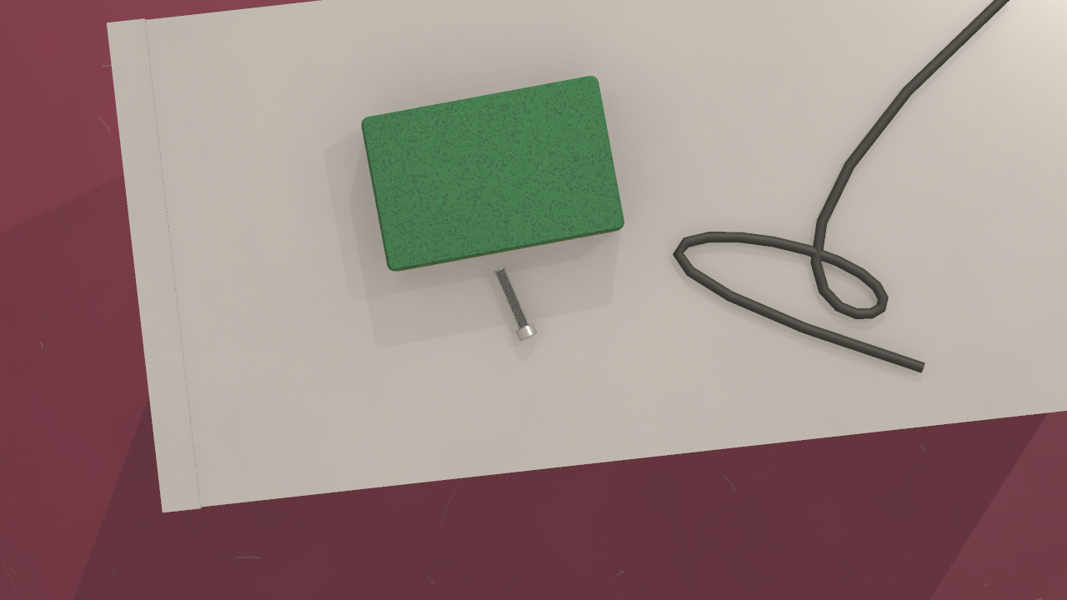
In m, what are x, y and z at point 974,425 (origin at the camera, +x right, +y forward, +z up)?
(0.266, 1.213, -0.076)

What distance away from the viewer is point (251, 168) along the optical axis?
31.18 inches

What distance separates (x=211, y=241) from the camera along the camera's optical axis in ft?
2.600

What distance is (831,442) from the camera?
121.3cm

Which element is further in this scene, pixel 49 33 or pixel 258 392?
pixel 49 33

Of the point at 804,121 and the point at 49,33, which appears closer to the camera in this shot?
the point at 804,121

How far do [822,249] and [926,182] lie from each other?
0.162ft

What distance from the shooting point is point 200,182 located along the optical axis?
792 millimetres

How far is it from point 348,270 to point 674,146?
0.452 ft

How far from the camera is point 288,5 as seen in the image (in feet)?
2.596

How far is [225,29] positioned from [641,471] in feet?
1.662

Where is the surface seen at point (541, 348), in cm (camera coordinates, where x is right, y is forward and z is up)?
(0.3, 79.3, -1.9)

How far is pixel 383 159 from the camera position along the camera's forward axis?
0.768 meters

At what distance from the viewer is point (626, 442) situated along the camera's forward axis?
793 millimetres

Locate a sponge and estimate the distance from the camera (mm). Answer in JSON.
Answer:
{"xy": [493, 173], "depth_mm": 768}

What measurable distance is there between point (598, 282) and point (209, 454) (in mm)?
167

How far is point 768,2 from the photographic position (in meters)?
0.791
